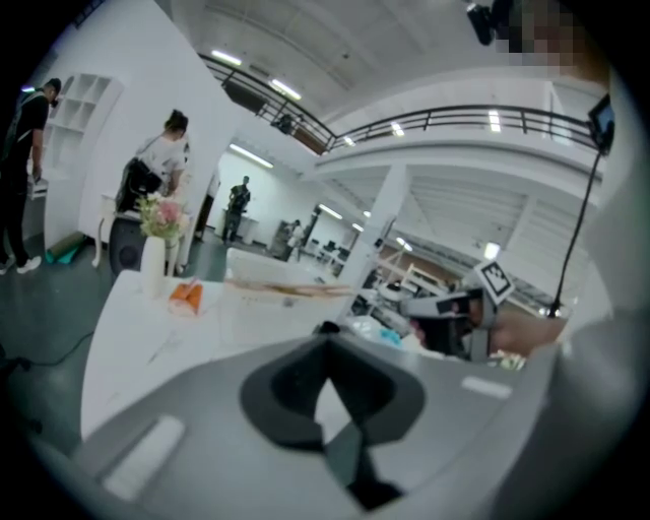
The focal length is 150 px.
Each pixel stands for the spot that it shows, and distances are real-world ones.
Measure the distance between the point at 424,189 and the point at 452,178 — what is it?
1.084m

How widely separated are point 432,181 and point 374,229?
4.576 feet

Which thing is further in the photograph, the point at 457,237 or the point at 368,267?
the point at 457,237

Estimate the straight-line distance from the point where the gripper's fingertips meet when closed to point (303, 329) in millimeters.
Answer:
442

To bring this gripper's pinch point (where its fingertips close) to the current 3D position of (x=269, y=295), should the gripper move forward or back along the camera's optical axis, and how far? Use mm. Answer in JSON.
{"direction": "forward", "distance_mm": 256}

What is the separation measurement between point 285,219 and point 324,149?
2.269m

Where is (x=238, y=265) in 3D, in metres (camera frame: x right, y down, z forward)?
(-0.332, 0.019, 0.525)

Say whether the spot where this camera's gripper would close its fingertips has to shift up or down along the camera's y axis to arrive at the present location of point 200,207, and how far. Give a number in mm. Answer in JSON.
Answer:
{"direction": "up", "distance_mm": 694}

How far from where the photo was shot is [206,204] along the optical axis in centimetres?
250.2

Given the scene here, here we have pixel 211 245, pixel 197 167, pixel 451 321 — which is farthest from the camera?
pixel 211 245

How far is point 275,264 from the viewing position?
0.615m

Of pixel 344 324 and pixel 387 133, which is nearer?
pixel 344 324

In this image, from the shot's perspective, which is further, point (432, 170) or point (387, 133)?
point (387, 133)

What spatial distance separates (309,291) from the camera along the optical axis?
44.5 centimetres

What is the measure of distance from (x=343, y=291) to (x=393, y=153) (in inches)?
83.87

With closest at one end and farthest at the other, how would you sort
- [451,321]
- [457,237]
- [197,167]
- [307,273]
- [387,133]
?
[451,321]
[307,273]
[197,167]
[387,133]
[457,237]

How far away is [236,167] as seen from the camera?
3148 millimetres

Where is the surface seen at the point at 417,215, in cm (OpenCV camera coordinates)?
(199.5, -98.2, 299.7)

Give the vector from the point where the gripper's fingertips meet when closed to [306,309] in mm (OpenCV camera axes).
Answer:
(-72, 98, 349)

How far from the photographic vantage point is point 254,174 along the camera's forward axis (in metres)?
3.471

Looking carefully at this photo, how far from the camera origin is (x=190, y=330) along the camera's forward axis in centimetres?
33.0

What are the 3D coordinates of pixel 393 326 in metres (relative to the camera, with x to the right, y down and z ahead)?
(1.009, 1.003, 2.105)

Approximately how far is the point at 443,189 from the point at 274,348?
2.907 m

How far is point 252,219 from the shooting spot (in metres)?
3.863

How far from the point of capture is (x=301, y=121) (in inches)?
114.60

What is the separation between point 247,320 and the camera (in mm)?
364

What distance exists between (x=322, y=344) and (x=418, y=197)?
3.354 meters
